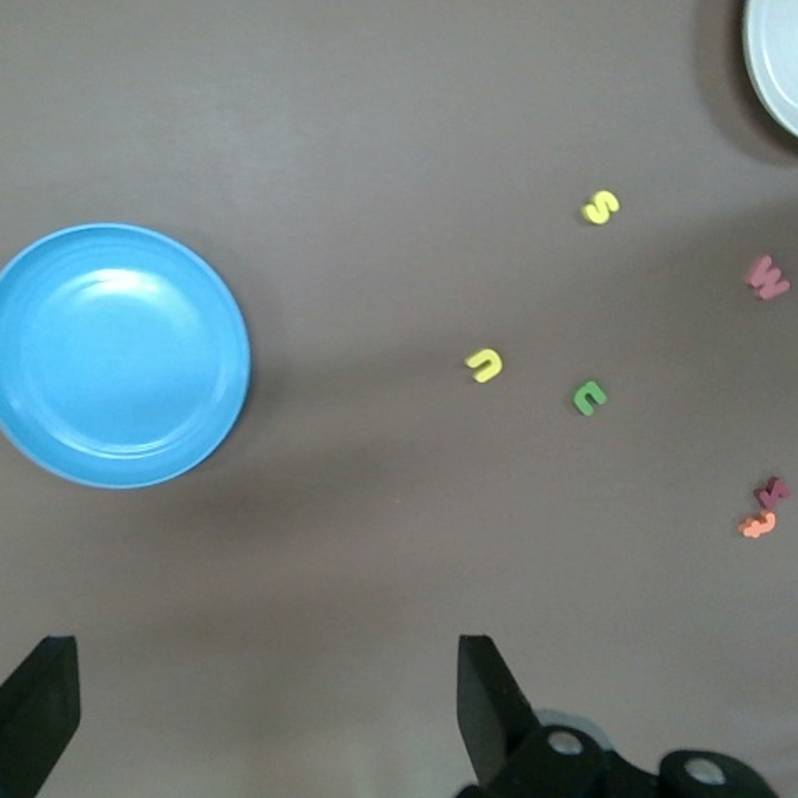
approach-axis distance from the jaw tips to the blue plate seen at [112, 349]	0.336 meters
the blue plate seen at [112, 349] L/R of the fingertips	left
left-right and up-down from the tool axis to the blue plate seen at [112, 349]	left: 0.142 meters, then up: 0.076 meters
